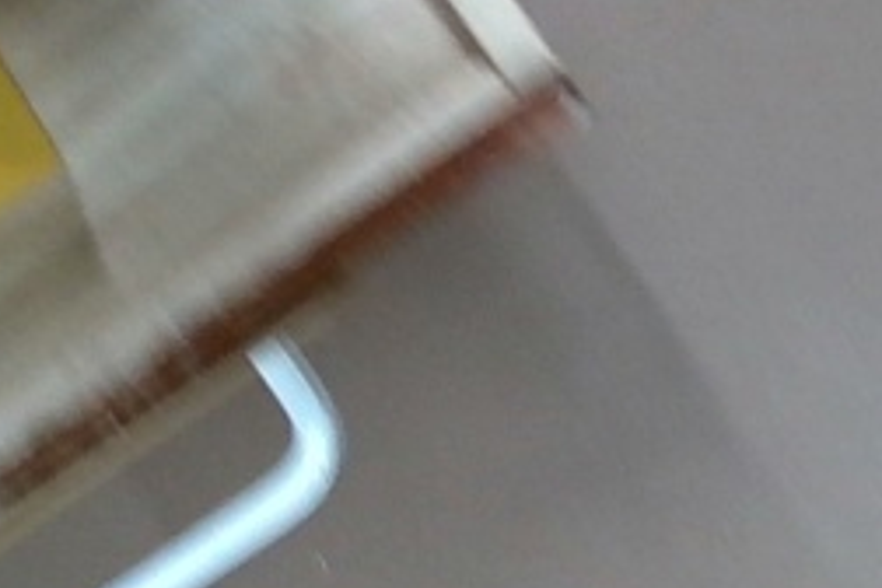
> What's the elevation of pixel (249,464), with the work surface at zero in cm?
0.0 centimeters
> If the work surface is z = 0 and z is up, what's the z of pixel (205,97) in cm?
12.0 centimeters
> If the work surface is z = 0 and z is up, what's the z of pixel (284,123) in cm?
12.0 centimeters
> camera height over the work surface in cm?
42.4 centimeters
